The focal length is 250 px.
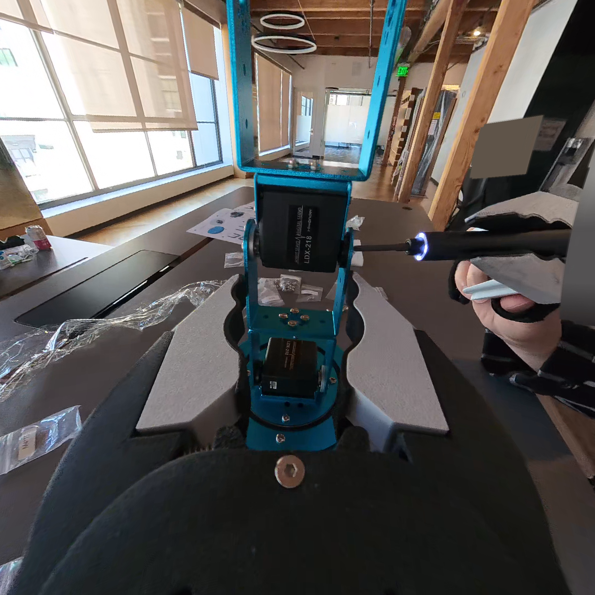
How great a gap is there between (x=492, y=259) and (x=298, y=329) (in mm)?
113

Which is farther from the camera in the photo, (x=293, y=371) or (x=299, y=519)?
(x=293, y=371)

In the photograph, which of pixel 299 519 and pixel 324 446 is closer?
pixel 299 519

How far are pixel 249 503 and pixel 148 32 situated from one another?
18.996ft

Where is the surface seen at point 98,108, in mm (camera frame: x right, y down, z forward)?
(-2600, -2475, 3265)

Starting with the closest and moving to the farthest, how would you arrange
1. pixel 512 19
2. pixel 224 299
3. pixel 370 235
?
1. pixel 224 299
2. pixel 370 235
3. pixel 512 19

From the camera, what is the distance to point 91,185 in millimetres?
3373

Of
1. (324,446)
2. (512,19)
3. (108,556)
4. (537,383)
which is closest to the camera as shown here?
(108,556)

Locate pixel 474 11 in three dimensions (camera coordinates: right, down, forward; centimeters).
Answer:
(328.0, -529.5, 462.3)

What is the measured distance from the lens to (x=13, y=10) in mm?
2379

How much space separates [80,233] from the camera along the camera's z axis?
123.29 inches

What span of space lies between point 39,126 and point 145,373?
431.4cm

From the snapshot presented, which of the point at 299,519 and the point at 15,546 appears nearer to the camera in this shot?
the point at 299,519

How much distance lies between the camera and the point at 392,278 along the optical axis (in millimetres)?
507

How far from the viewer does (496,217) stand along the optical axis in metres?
0.134

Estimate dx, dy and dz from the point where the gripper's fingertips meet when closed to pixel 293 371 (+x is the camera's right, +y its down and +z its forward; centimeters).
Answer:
(-0.2, 6.8, 2.7)

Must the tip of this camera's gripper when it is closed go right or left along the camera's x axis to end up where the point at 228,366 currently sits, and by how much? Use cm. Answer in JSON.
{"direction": "left", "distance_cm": 2.1}

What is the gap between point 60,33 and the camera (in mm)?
2750

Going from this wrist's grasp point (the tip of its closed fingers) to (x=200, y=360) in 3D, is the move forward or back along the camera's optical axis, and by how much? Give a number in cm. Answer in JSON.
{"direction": "back", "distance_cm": 7.3}

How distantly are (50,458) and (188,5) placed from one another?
21.438 ft

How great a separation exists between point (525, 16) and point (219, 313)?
3.161m

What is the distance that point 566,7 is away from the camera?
129.07 inches

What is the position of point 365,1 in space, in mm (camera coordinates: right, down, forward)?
(1252, -5476, 4616)

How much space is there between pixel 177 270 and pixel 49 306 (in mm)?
192

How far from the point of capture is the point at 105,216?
10.884 feet

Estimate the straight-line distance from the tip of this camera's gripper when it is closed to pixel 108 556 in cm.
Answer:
12.9

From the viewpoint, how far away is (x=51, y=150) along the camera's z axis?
2.897 metres
